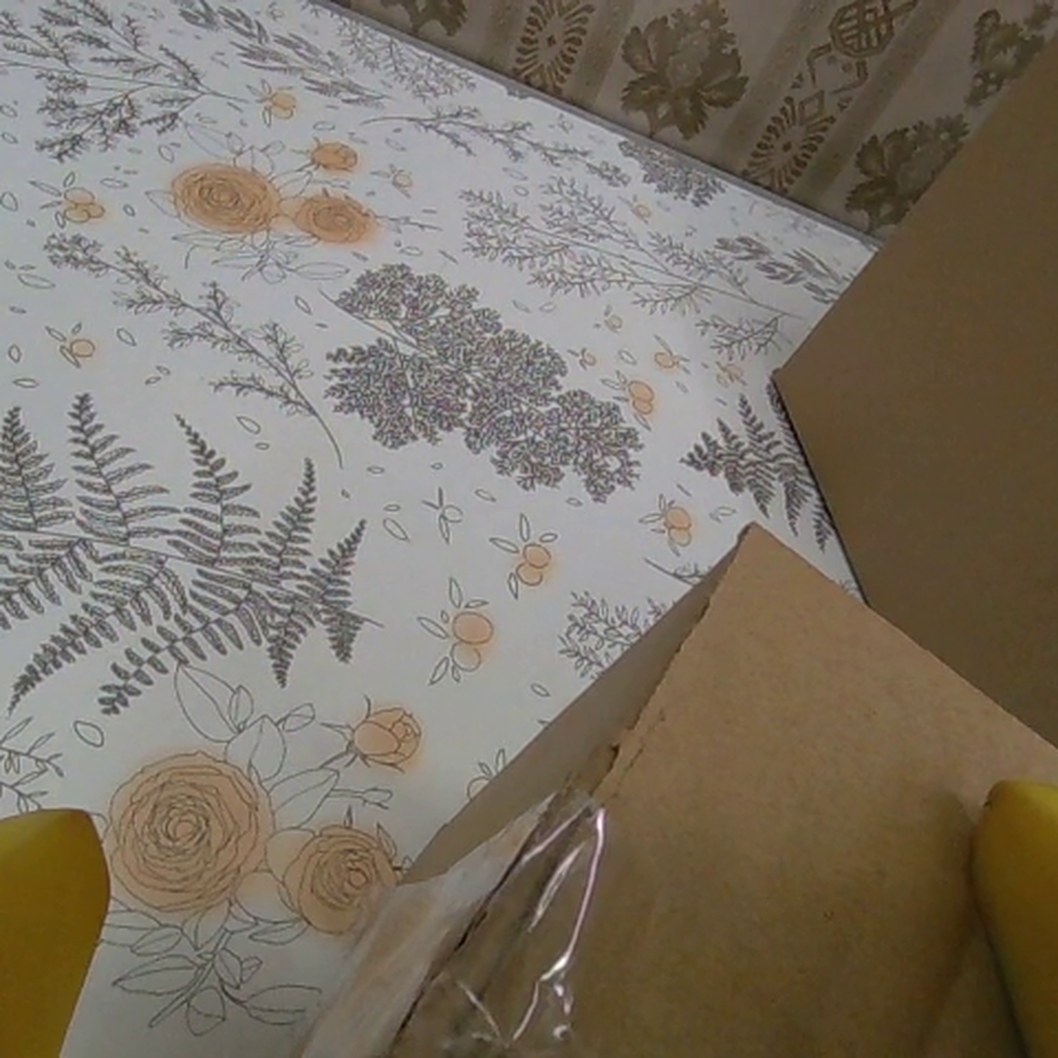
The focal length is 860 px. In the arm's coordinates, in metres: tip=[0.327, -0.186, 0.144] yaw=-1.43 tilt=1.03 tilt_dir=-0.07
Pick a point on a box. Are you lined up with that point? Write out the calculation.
Box: at (999, 397)
Where the gripper would land if lowered vertically: (531, 844)
Gap right in the image ≈ 0.180 m
Gap up in the image ≈ 0.154 m
Image right, in the arm's axes = (cos(yaw), sin(yaw)) = (cos(-1.43), sin(-1.43)) = (0.140, -0.990)
Image up, in the arm's axes = (-sin(yaw), cos(yaw)) = (0.990, 0.140)
Move = gap right × image right + gap up × image up = 0.180 × (0.140, -0.990) + 0.154 × (0.990, 0.140) = (0.178, -0.157) m
Goal = tip + move = (0.327, -0.186) + (0.178, -0.157) = (0.505, -0.343) m
Length of the move = √(0.178² + (-0.157)²) = 0.237 m
Lined up (within 0.02 m)? 0.237 ≥ 0.02, so no
